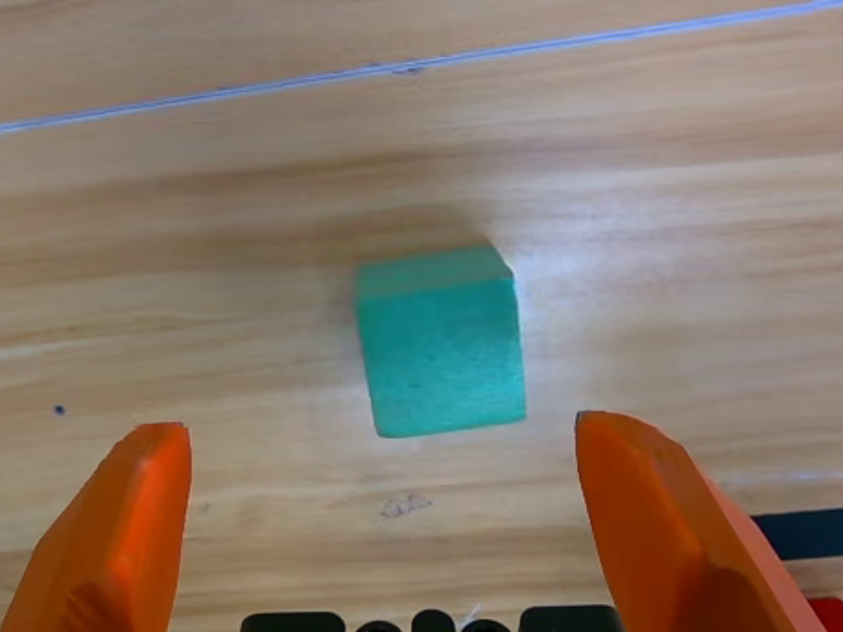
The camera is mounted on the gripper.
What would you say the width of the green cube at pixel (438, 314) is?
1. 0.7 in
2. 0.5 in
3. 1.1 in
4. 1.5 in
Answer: 4. 1.5 in
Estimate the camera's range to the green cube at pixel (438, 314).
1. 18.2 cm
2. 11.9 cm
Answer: 1. 18.2 cm
